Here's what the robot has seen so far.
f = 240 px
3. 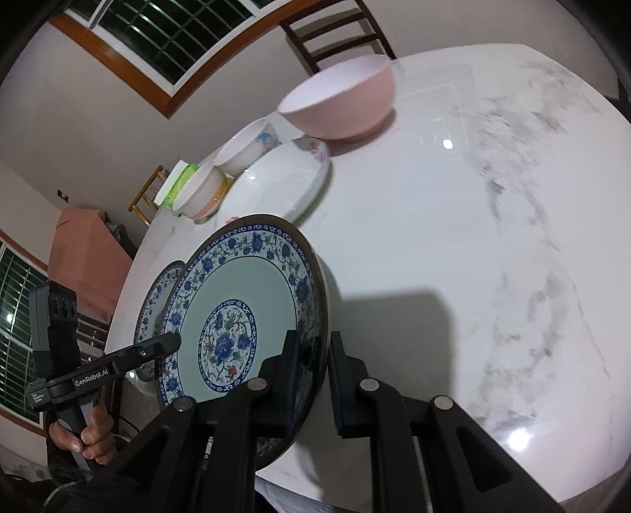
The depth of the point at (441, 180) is 17.7 centimeters.
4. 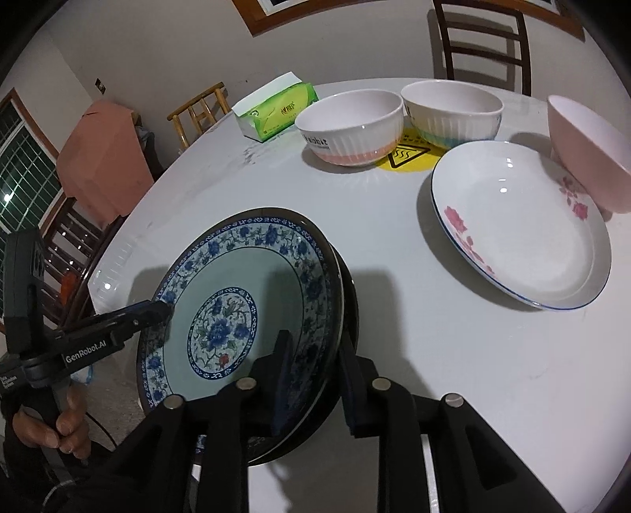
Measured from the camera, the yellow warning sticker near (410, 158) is 22.4 centimeters away.
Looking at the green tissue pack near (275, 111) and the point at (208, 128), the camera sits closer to the green tissue pack near (275, 111).
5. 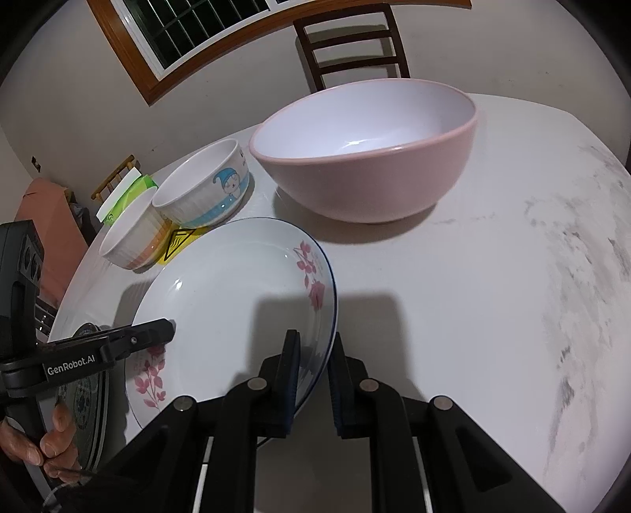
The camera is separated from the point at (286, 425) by 6.2 centimeters.
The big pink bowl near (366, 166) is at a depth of 9.0 centimeters.
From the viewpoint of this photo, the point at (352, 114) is 18.3 centimeters away.
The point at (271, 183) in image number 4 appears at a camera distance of 28.2 centimeters.
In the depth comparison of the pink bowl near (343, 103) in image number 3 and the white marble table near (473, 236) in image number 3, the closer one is the white marble table.
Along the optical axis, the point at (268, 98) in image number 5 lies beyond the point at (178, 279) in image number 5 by 65.7 centimeters.
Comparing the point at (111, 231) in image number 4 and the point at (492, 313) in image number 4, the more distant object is the point at (111, 231) in image number 4.
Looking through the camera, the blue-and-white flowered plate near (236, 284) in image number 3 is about 19.3 centimeters away.
